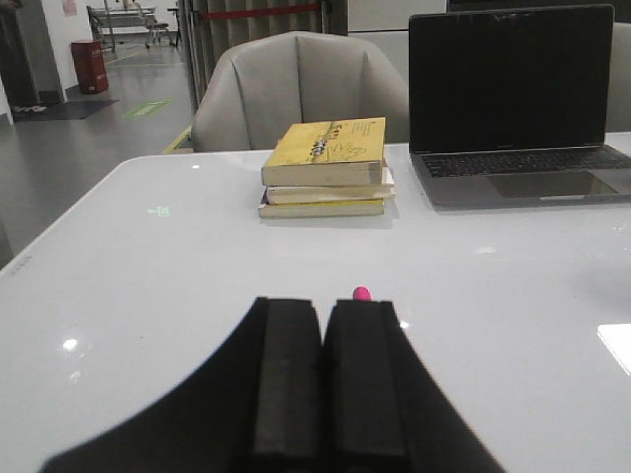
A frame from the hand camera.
What depth would a depth sensor at the camera report for point column 29, row 430?
13.9 in
Which is closer to the camera if you compare point column 216, row 112 and point column 243, row 260?
point column 243, row 260
Give the depth of point column 77, row 302 relative to the camera.
19.5 in
Judging by depth only, is point column 197, row 375 nearer to the viewer than point column 207, row 154? (Y/N)
Y
Judge whether point column 276, row 88 lies more than 110 in away from the camera. (Y/N)
N
